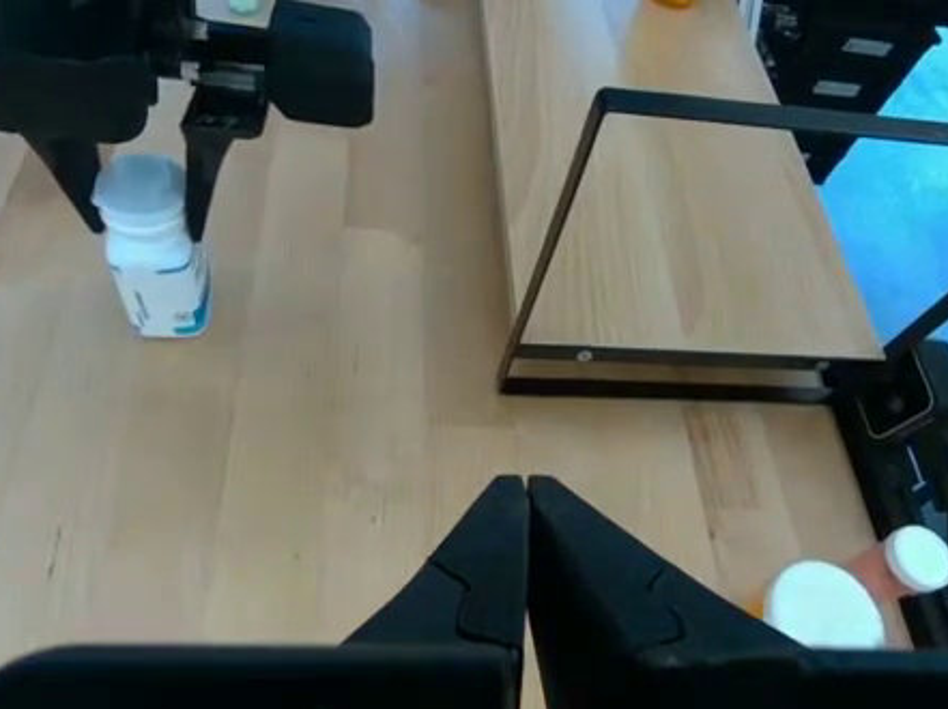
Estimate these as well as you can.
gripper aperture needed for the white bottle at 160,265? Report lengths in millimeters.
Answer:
36 mm
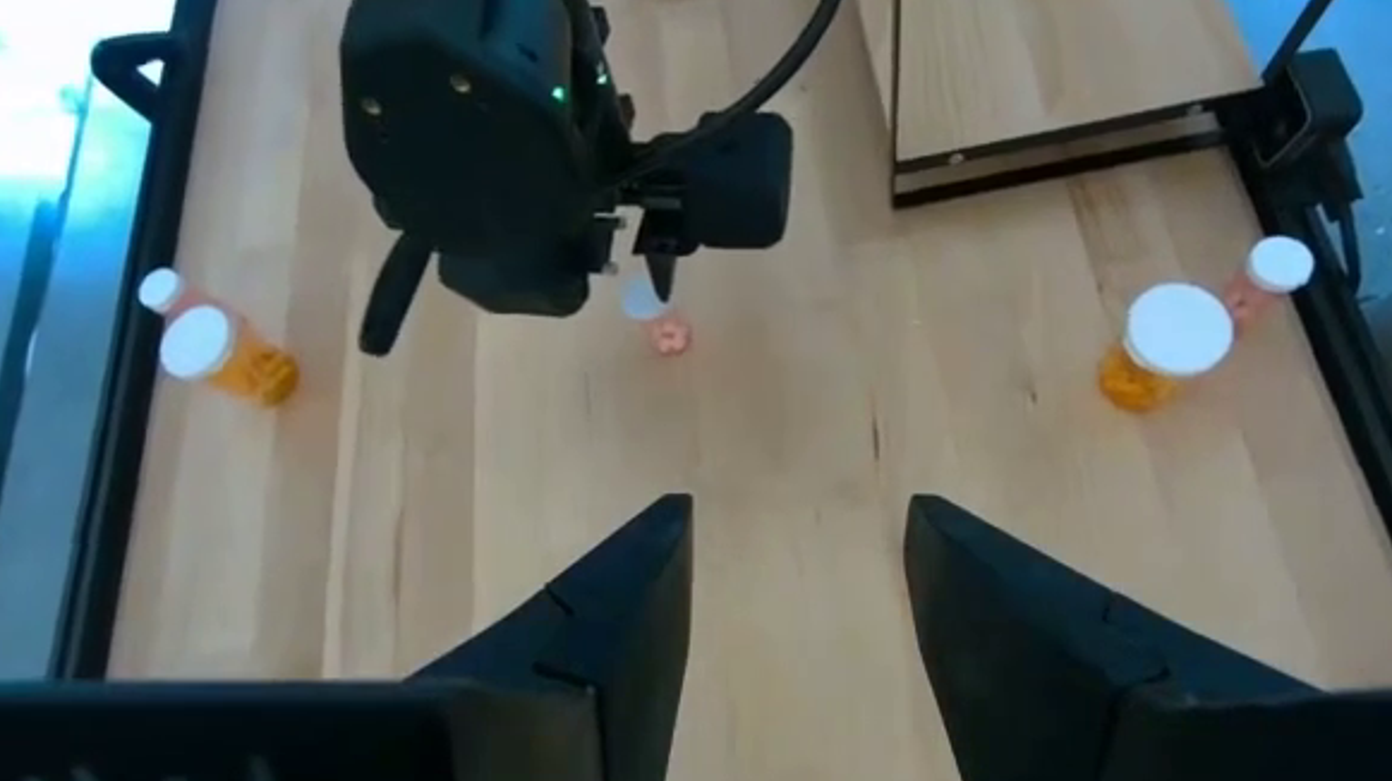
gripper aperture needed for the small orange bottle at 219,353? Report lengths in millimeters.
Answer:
45 mm
